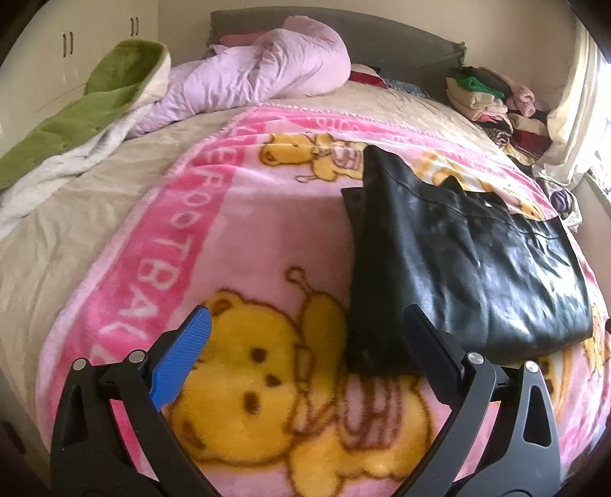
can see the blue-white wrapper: NO
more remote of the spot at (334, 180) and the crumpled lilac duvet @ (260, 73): the crumpled lilac duvet @ (260, 73)
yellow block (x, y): no yellow block visible
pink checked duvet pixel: no pink checked duvet visible
